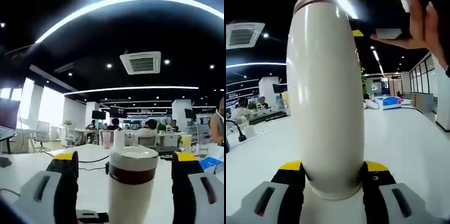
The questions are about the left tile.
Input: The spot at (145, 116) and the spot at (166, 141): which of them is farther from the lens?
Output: The spot at (145, 116) is the more distant one.
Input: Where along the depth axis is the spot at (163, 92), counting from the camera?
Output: Somewhere near 4.36 meters.
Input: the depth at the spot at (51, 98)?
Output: The depth is 4.32 meters.
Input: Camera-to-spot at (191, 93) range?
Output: The depth is 3.83 meters.
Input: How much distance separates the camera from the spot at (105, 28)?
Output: Somewhere near 1.58 meters.
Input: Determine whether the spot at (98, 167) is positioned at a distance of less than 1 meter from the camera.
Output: Yep.
